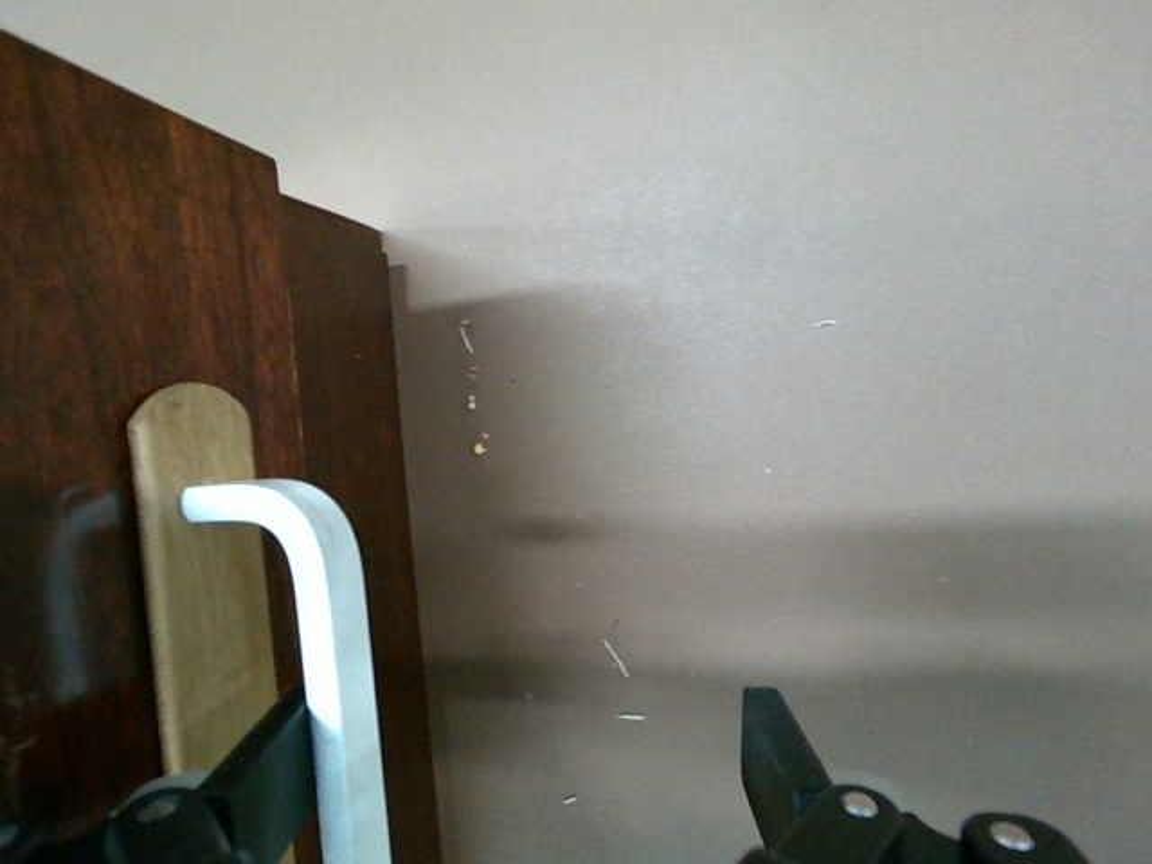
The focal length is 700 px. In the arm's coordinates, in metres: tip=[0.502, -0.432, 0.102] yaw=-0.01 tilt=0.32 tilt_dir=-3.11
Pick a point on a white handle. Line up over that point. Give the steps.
White handle: pixel (301, 517)
Spot straight below the gripper: (644, 573)
Gap right in the picture: about -0.035 m
Gap up in the picture: about 0.050 m
Picture right, in the arm's axes = (cos(yaw), sin(yaw)) = (cos(-0.01), sin(-0.01)) = (1.000, -0.010)
Picture up, in the arm's axes = (-sin(yaw), cos(yaw)) = (0.010, 1.000)
Move = gap right * picture right + gap up * picture up = -0.035 * (1.000, -0.010) + 0.050 * (0.010, 1.000) = (-0.035, 0.050) m
Goal = tip + move = (0.502, -0.432) + (-0.035, 0.050) = (0.467, -0.382) m
Length of the move = sqrt((-0.035)^2 + 0.050^2) = 0.061 m
Lined up before the move (within 0.02 m)? 0.061 >= 0.02, so no
